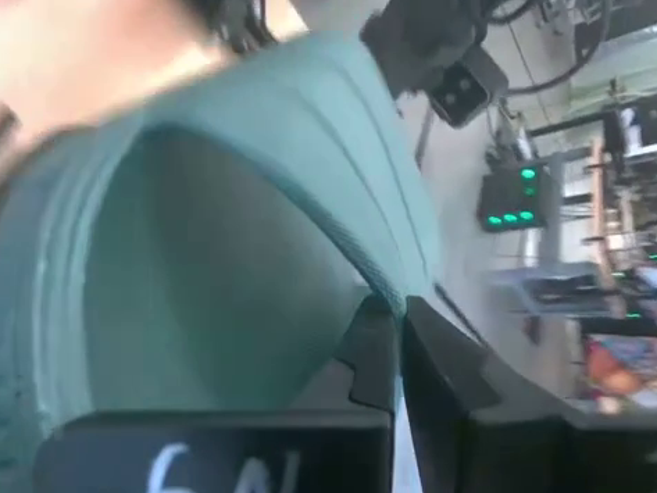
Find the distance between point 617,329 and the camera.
4747 millimetres.
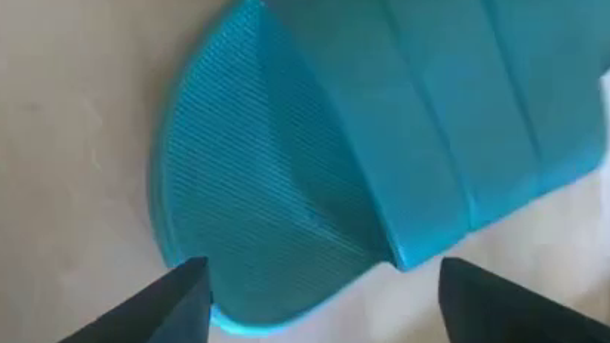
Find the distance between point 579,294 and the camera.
257 millimetres.
